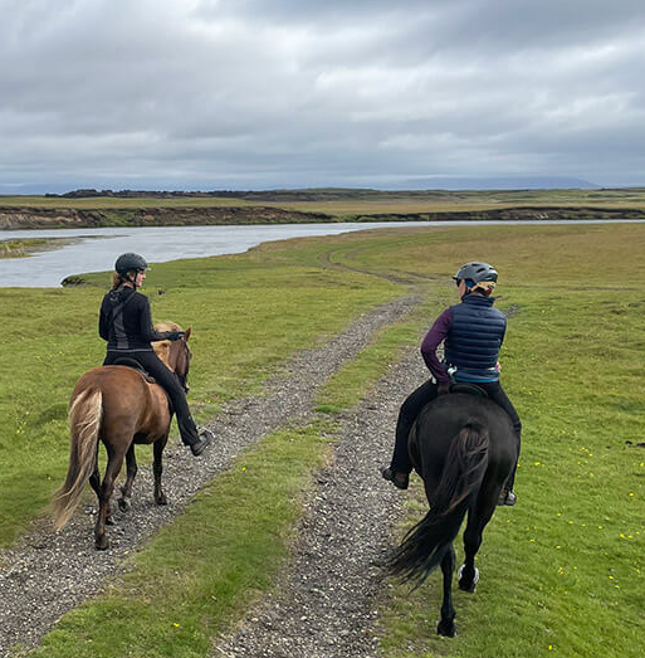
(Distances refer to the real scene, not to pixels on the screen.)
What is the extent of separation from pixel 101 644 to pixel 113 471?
3315 mm

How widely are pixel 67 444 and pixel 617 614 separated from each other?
461 inches

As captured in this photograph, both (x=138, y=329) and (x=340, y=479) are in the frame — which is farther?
(x=340, y=479)

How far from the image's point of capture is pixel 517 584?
9.36 m

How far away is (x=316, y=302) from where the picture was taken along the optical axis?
138ft

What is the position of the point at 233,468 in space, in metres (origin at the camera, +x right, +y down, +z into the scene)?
(-1.84, 2.89, 13.65)

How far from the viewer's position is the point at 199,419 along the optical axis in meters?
17.4

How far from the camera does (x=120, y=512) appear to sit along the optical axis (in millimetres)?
11335

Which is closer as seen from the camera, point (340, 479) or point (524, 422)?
point (340, 479)

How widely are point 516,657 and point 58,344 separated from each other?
24789mm

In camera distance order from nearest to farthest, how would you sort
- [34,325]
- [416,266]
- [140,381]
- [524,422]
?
[140,381] → [524,422] → [34,325] → [416,266]

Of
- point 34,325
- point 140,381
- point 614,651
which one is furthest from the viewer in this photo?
point 34,325

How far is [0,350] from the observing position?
88.3 feet

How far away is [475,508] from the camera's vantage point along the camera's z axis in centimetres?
826

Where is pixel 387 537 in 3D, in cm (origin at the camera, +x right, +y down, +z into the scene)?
(106, 339, 1071)

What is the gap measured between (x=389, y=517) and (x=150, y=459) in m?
5.69

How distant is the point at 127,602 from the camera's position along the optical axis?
820cm

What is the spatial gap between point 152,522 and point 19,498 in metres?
2.67

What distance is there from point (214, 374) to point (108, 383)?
13.1 meters

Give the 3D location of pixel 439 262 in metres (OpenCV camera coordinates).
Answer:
(12.09, -6.81, 69.94)

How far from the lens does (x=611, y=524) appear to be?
12.0 m

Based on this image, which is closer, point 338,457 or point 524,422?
point 338,457

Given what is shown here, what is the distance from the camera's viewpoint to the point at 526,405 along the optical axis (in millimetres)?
20131
